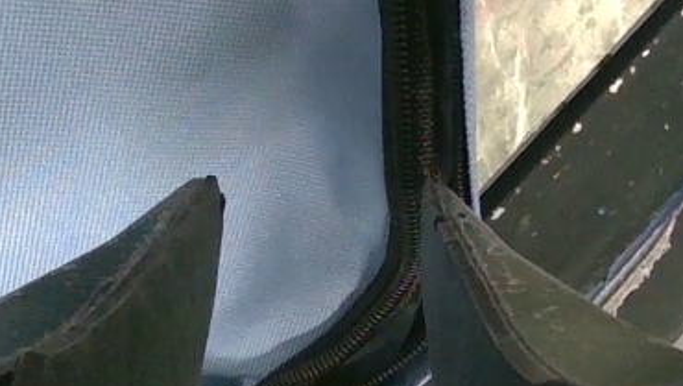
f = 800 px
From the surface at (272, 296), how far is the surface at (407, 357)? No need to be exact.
4 centimetres

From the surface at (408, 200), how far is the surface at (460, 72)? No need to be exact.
4 centimetres

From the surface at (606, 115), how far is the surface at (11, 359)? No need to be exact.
24 centimetres

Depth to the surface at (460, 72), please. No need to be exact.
18 centimetres

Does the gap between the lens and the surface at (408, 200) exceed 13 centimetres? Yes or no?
Yes

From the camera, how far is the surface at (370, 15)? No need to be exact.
18 centimetres

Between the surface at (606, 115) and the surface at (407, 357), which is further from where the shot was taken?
The surface at (606, 115)

